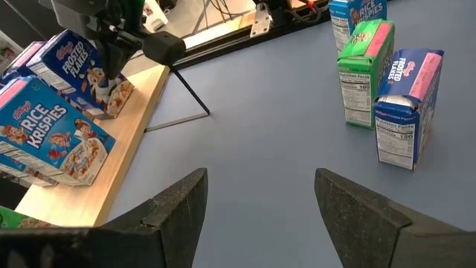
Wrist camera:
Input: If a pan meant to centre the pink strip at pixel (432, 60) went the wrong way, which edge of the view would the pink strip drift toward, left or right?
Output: right
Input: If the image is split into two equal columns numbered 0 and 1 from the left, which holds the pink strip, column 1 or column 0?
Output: column 1
